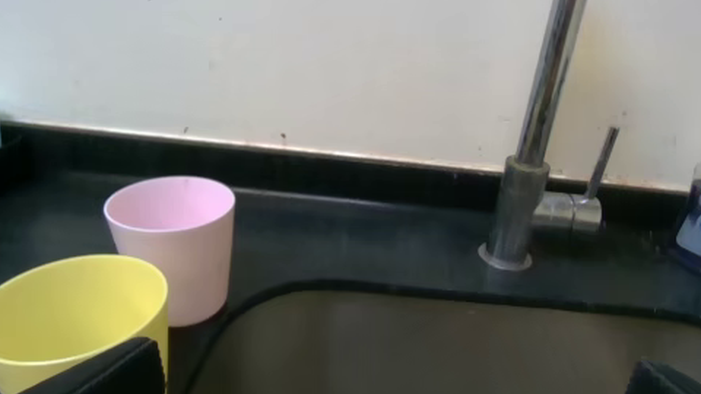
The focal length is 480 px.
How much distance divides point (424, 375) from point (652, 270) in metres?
0.240

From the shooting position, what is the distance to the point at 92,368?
0.273ft

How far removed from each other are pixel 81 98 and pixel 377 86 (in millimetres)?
296

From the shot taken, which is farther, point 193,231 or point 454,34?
point 454,34

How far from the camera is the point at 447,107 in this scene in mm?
479

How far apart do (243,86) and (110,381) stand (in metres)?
0.430

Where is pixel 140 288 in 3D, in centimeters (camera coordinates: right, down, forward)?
(-11.0, 4.8, 26.1)

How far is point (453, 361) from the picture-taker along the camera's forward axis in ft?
1.260

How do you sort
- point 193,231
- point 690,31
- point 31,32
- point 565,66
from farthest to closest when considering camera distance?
point 31,32 → point 690,31 → point 565,66 → point 193,231

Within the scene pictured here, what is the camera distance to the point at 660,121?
476 millimetres

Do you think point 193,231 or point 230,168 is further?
point 230,168

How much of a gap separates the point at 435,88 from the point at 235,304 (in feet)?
0.913

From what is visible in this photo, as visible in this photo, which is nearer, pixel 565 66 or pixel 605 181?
pixel 565 66

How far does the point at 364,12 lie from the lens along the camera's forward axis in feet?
1.470

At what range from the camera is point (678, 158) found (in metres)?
0.491

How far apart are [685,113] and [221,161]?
1.593 feet

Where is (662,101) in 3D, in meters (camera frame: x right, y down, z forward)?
(0.323, -0.099, 0.467)

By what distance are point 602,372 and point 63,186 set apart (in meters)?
0.532

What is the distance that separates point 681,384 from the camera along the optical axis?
76 millimetres

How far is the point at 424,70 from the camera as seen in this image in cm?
46.6

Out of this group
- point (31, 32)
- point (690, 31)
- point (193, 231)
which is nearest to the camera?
point (193, 231)

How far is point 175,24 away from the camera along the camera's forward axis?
465mm

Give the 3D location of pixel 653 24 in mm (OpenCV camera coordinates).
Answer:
(293, -168, 438)
